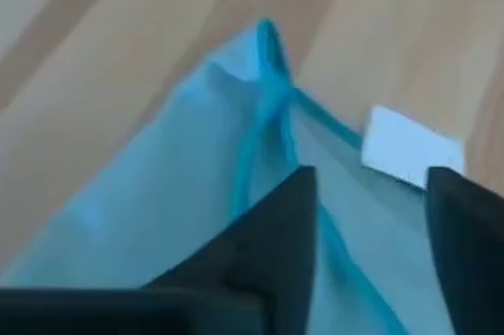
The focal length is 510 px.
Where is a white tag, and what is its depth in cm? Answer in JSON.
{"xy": [407, 148], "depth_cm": 23.4}
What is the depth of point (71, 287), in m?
0.18
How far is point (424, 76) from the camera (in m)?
0.25
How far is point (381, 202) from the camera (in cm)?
22.2
